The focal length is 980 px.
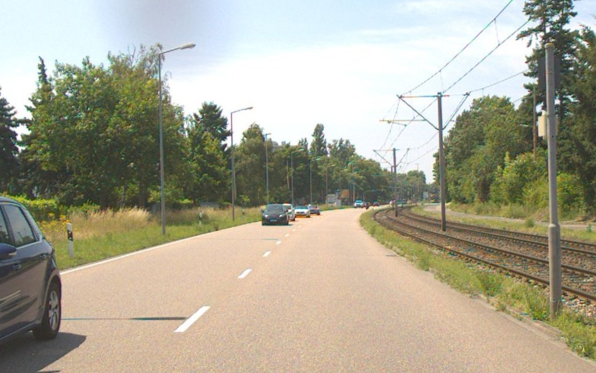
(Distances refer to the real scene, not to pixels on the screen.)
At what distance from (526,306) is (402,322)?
236 centimetres

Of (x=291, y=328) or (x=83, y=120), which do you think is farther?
(x=83, y=120)

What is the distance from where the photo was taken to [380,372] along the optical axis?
8940 mm

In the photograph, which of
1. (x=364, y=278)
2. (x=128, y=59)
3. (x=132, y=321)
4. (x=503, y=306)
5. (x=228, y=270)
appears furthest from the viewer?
(x=128, y=59)

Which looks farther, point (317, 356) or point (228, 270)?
point (228, 270)

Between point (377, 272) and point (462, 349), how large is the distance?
12589 mm

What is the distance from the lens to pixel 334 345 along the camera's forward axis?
1067 cm

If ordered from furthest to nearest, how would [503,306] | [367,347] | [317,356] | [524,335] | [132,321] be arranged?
[503,306] → [132,321] → [524,335] → [367,347] → [317,356]

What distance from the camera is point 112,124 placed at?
64017 millimetres

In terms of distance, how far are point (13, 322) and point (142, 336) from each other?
2135mm

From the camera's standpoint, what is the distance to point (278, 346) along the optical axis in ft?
34.7

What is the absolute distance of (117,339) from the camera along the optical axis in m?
11.2

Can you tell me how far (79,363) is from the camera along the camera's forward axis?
31.3 ft

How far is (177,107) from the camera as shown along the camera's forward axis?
77.6 metres

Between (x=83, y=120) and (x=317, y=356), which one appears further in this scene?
(x=83, y=120)

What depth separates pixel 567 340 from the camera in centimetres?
1103

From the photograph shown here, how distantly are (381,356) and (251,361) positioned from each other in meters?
1.36

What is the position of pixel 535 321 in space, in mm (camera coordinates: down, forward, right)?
(1697, 12743, 3135)

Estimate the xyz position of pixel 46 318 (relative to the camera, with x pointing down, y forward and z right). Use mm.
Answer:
(1397, 11001, -2793)

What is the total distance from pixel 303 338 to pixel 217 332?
114cm

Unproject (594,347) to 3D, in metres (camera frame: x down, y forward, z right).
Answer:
(1.59, 10.01, 3.08)

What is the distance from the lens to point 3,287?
9.60 m

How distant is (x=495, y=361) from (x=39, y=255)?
499 cm
